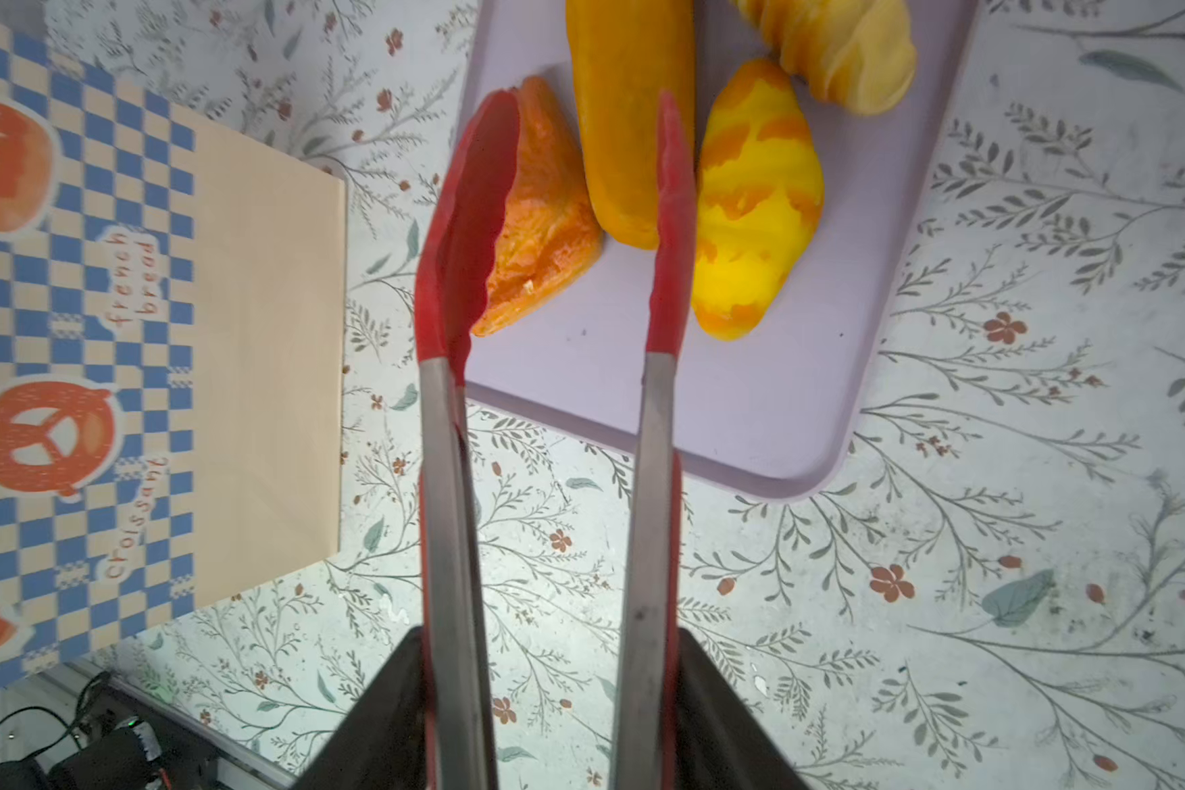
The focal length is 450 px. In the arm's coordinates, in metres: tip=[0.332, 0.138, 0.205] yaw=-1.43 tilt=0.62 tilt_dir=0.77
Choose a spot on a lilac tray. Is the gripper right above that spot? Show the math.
Lilac tray: pixel (768, 390)
Going straight down, the gripper lands at: (546, 653)
Offset right in the picture ≈ 0.054 m
Offset up in the picture ≈ 0.055 m
Picture right, in the arm's axes = (cos(yaw), sin(yaw)) = (cos(-1.43), sin(-1.43)) = (0.140, -0.990)
Picture up, in the arm's axes = (-sin(yaw), cos(yaw)) = (0.990, 0.140)
Move = offset right × picture right + offset up × picture up = 0.054 × (0.140, -0.990) + 0.055 × (0.990, 0.140) = (0.062, -0.046) m
Target = tip + move = (0.332, 0.138) + (0.062, -0.046) = (0.394, 0.092) m
Distance to move = √(0.062² + (-0.046)²) = 0.077 m
Lined up (within 0.02 m)? 0.077 ≥ 0.02, so no
